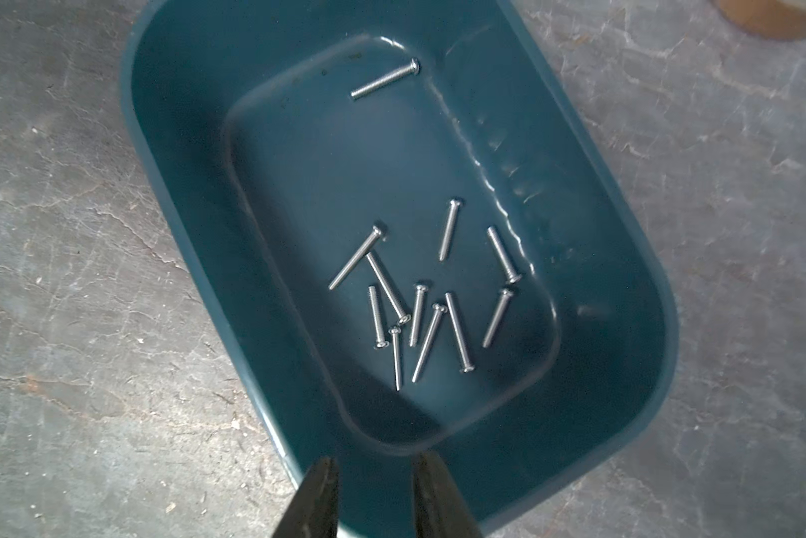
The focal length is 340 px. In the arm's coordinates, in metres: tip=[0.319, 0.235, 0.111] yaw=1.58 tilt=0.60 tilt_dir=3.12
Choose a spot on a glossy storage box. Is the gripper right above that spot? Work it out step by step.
Glossy storage box: pixel (278, 166)
Spot straight below the gripper: (375, 411)
Gap right in the picture ≈ -0.060 m
Gap up in the picture ≈ 0.134 m
Picture right, in the arm's axes = (cos(yaw), sin(yaw)) = (cos(1.58), sin(1.58)) = (-0.009, 1.000)
Picture up, in the arm's axes = (-sin(yaw), cos(yaw)) = (-1.000, -0.009)
Move = gap right * picture right + gap up * picture up = -0.060 * (-0.009, 1.000) + 0.134 * (-1.000, -0.009) = (-0.133, -0.061) m
Goal = tip + move = (0.319, 0.235) + (-0.133, -0.061) = (0.186, 0.174) m
Distance to move = sqrt((-0.133)^2 + (-0.061)^2) = 0.146 m
Lined up (within 0.02 m)? 0.146 >= 0.02, so no
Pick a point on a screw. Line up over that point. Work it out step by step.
Screw: pixel (411, 67)
Spot straight below the gripper: (375, 411)
Gap right in the picture ≈ 0.021 m
Gap up in the picture ≈ 0.190 m
Picture right, in the arm's axes = (cos(yaw), sin(yaw)) = (cos(1.58), sin(1.58)) = (-0.009, 1.000)
Picture up, in the arm's axes = (-sin(yaw), cos(yaw)) = (-1.000, -0.009)
Move = gap right * picture right + gap up * picture up = 0.021 * (-0.009, 1.000) + 0.190 * (-1.000, -0.009) = (-0.190, 0.019) m
Goal = tip + move = (0.319, 0.235) + (-0.190, 0.019) = (0.129, 0.254) m
Distance to move = sqrt((-0.190)^2 + 0.019^2) = 0.191 m
Lined up to begin with (within 0.02 m)? 0.191 >= 0.02, so no
